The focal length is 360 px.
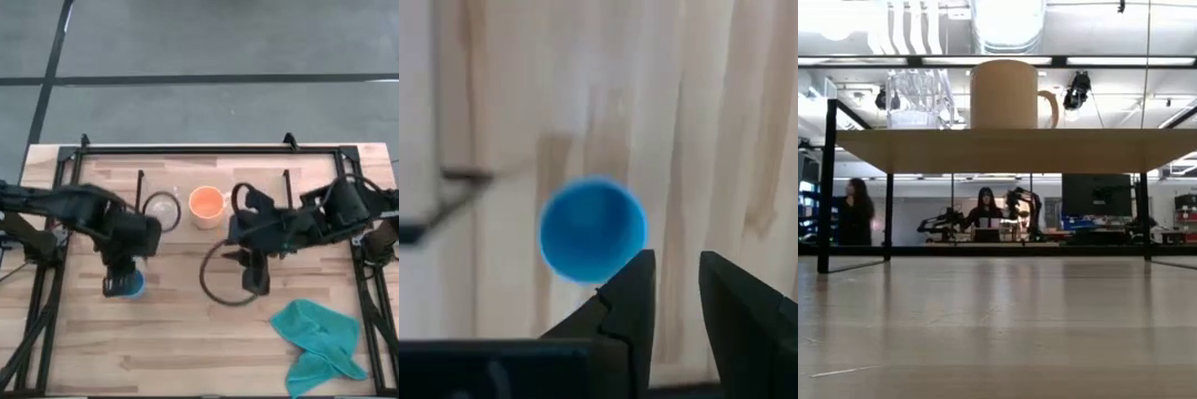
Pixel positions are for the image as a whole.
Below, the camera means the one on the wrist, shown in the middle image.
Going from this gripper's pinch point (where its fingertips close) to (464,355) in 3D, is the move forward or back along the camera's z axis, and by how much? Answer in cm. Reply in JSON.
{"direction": "back", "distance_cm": 7.1}

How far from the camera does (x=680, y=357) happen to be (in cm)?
40.6

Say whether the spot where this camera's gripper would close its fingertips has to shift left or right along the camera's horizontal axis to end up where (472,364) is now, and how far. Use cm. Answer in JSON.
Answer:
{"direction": "left", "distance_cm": 3.7}

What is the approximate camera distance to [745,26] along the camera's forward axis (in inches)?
13.20

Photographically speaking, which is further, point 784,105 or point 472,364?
point 784,105

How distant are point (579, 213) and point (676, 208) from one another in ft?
0.364

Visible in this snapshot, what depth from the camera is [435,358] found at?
0.121 ft

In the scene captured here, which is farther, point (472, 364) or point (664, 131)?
point (664, 131)

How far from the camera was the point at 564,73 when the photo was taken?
1.086ft

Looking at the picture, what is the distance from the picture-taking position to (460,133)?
1.094 feet

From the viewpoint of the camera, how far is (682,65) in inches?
13.31

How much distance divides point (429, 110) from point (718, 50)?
268mm

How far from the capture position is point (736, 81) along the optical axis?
34.6cm

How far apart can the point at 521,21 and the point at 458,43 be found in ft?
0.183

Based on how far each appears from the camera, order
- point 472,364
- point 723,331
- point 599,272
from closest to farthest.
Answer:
point 472,364 < point 723,331 < point 599,272

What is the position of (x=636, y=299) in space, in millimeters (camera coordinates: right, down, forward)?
(8, 20, 72)

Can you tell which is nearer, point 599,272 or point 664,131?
point 599,272

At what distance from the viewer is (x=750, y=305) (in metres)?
0.066

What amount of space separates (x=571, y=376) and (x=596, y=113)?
0.320 meters

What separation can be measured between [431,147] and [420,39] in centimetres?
5.1

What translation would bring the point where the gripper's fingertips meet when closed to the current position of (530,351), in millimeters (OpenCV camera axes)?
(-31, -6, -72)

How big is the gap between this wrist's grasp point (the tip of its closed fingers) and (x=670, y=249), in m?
0.277

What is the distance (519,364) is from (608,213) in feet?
0.887

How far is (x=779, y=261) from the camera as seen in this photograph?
1.287 feet

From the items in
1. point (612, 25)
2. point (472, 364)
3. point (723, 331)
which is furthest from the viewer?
point (612, 25)

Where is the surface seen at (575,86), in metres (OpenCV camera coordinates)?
(-0.020, -0.103, 0.334)

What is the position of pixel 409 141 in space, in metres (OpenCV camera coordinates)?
(-0.093, -0.029, 0.192)
